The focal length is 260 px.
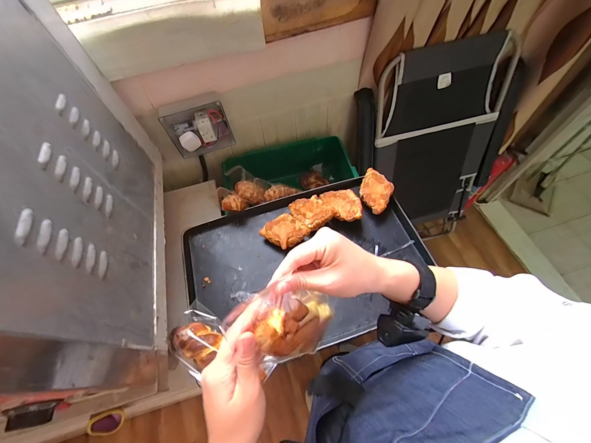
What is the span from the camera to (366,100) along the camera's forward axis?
2.738 feet

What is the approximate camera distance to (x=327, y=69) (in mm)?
766

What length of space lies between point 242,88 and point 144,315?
61.5 cm

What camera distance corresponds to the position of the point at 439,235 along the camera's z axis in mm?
1432

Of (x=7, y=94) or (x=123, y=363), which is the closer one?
(x=7, y=94)

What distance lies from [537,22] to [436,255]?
1.112 m

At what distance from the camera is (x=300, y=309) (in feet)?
0.964

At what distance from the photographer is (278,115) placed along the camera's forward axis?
0.848 metres

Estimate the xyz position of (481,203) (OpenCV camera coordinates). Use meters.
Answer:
(1.113, -0.110, 1.555)

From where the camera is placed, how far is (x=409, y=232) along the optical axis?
0.681 m

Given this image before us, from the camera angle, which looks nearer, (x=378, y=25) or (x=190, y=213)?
(x=378, y=25)

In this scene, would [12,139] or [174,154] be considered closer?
[12,139]

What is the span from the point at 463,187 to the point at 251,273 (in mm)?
991

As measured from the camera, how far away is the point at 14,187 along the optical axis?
29.3 centimetres

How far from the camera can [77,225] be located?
369 millimetres

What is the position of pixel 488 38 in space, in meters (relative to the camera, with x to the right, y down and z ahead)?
(0.553, -0.524, 0.745)

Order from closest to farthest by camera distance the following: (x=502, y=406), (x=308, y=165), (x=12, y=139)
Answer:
(x=502, y=406), (x=12, y=139), (x=308, y=165)

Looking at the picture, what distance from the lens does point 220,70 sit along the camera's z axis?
0.668m

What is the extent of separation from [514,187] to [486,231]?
11.47 inches

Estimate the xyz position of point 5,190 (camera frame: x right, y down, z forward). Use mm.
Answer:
(-316, -34, 282)

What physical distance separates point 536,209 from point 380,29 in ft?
4.945

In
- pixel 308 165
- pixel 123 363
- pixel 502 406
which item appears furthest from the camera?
pixel 308 165

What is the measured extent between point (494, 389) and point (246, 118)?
2.689ft
